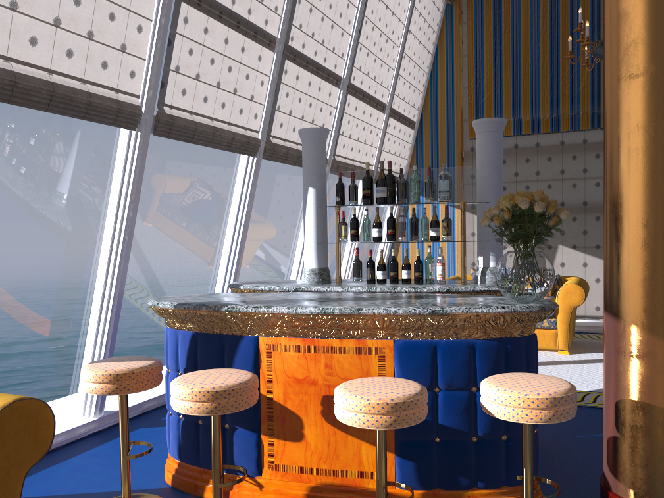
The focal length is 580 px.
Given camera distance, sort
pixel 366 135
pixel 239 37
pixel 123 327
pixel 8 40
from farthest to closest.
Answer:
pixel 123 327, pixel 366 135, pixel 239 37, pixel 8 40

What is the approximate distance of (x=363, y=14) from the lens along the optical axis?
265 inches

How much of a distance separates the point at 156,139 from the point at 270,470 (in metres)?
24.3

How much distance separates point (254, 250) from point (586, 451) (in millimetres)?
25268

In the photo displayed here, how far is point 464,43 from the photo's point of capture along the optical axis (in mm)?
9118

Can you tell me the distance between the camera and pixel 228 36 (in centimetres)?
469

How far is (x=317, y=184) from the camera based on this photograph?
4246mm

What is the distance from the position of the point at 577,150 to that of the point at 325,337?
6.90 meters

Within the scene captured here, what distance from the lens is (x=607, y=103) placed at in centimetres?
276

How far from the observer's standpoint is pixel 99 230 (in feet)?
78.3

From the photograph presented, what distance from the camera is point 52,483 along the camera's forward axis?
11.2ft

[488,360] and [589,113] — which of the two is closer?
[488,360]

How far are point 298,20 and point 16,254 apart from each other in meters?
20.0

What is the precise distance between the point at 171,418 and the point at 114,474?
0.58 meters

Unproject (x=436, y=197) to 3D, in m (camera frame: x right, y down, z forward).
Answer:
(0.74, -0.36, 4.10)

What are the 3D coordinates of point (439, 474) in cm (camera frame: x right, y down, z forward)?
(53, 110, 283)

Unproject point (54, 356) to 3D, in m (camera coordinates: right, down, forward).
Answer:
(-10.95, 4.27, 23.31)

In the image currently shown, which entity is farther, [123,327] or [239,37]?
[123,327]

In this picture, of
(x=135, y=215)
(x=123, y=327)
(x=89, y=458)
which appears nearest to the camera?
(x=89, y=458)

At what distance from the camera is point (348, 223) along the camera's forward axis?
14.0 feet

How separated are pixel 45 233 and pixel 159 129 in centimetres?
2076

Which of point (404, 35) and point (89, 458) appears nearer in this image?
point (89, 458)

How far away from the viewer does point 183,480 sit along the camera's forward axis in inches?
128
